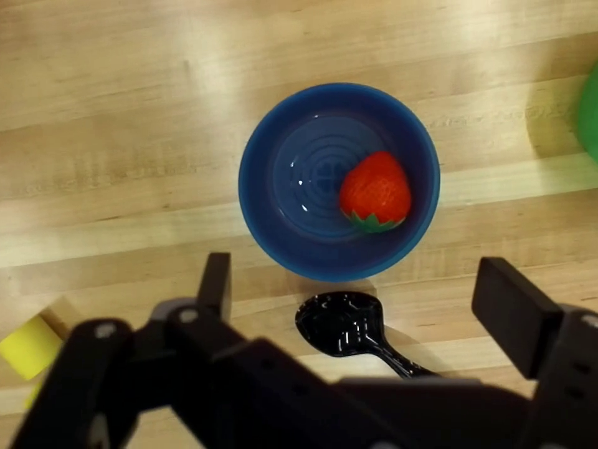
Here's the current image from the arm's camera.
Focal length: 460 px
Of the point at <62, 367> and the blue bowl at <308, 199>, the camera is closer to the point at <62, 367>.
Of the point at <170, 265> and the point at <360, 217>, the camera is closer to the point at <360, 217>.
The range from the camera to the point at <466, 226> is 0.341 m.
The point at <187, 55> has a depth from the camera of 0.315 m.
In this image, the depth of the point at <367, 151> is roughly 0.304 m.
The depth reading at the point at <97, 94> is 0.321 m.
